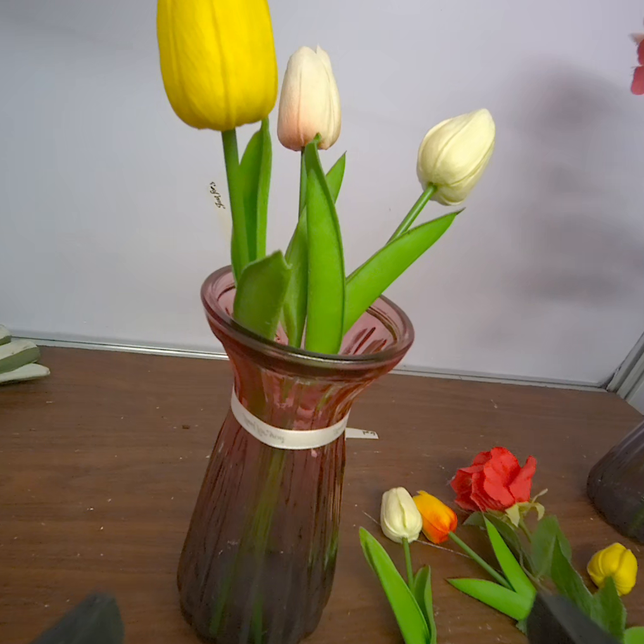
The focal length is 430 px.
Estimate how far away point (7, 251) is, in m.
0.47
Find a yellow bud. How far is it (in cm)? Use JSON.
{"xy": [612, 561], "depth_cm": 37.7}
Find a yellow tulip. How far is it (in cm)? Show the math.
Pixel: (214, 21)
Opposite edges: (159, 43), (271, 32)
Size in pixels = sqrt((271 - 159)^2 + (43 - 32)^2) = 113 px
Real size: about 3.3 cm
Depth = focal length * real size / size in pixels = 430 * 3.3 / 113 = 12.6 cm
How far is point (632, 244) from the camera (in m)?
0.63
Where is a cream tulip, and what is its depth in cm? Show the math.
Pixel: (460, 142)
Opposite edges: (435, 186), (481, 108)
Size in pixels = sqrt((481 - 435)^2 + (186 - 108)^2) = 91 px
Real size: about 4.4 cm
Depth = focal length * real size / size in pixels = 430 * 4.4 / 91 = 20.8 cm
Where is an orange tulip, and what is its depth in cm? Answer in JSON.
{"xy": [439, 517], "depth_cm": 37.8}
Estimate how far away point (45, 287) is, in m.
0.50
